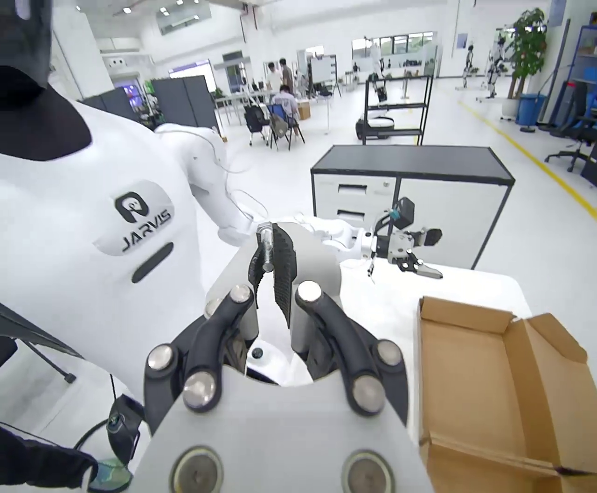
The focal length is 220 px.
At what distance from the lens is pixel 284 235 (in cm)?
11.6

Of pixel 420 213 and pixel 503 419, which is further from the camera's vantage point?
pixel 420 213

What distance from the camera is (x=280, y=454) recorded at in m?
0.048

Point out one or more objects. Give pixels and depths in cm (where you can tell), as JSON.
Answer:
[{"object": "grey cabinet", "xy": [411, 187], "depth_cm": 82.0}, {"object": "small threaded bolt", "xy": [266, 247]}]

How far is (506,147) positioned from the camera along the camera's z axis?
2792 millimetres

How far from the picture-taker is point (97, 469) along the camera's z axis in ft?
2.745

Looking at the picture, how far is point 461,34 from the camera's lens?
4318mm

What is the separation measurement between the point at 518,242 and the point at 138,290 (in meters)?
2.392

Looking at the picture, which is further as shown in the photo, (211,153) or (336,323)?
(211,153)

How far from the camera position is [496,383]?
0.443m

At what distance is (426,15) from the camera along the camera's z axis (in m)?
4.354

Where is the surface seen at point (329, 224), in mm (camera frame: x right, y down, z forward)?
(110, -40, 551)

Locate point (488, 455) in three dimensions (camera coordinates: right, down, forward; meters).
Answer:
(0.336, 0.347, 0.314)

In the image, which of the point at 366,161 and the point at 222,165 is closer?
the point at 222,165

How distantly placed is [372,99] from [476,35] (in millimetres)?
3906

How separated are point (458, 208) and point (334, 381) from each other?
1004 millimetres

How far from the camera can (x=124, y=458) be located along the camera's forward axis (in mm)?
701

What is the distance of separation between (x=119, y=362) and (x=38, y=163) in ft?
0.856
